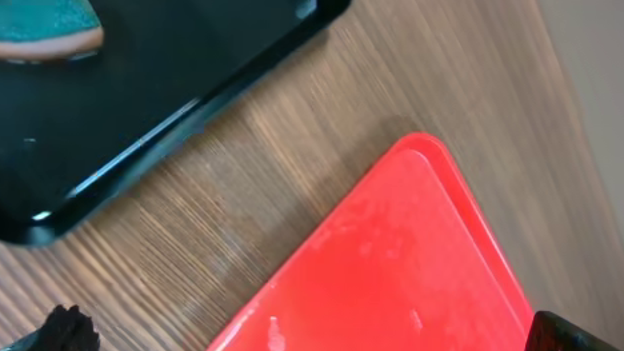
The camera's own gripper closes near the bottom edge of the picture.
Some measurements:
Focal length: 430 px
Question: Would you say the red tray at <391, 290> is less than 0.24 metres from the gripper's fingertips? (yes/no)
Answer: no

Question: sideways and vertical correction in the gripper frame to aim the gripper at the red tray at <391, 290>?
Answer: 0.071 metres right and 0.183 metres down

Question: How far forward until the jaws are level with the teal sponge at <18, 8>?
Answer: 0.149 metres

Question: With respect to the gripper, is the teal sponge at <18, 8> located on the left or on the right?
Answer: left

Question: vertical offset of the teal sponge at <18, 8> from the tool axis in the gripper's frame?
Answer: 0.057 metres up

